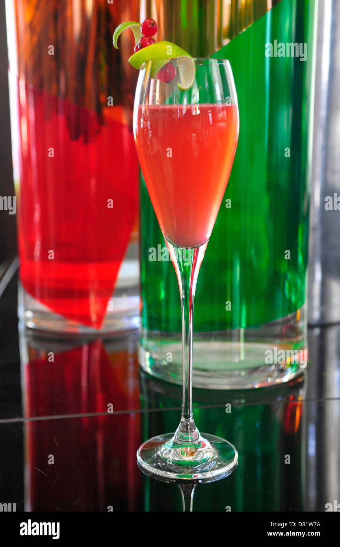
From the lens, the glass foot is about 55.0 centimeters away.
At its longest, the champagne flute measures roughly 23.4 centimeters.
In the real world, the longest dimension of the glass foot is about 5.6 centimeters.
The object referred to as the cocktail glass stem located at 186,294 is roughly 11.4 centimeters long.
